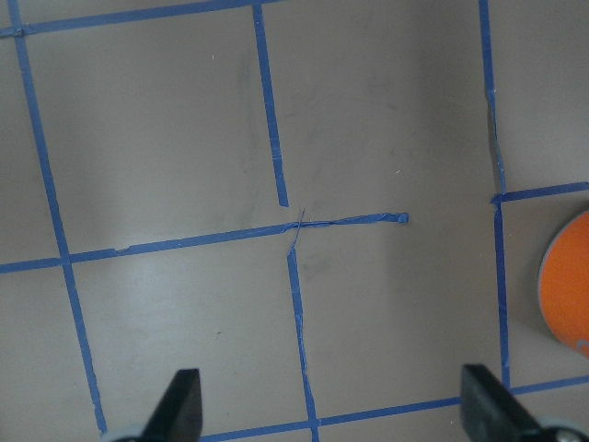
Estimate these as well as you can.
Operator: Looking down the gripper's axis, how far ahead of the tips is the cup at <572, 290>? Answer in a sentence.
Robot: In the gripper's forward direction, the gap from the tips to the cup at <572, 290> measures 26.9 centimeters.
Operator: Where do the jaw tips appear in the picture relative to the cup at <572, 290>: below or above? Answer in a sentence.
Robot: The jaw tips appear below the cup at <572, 290> in the picture.
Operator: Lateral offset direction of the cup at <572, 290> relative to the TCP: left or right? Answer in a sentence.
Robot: The side of the gripper that the cup at <572, 290> is on is the right.
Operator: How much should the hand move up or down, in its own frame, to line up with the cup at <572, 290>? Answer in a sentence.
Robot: The up/down move of the end effector in its own frame that lines it up with the cup at <572, 290> is 3.9 centimeters down.
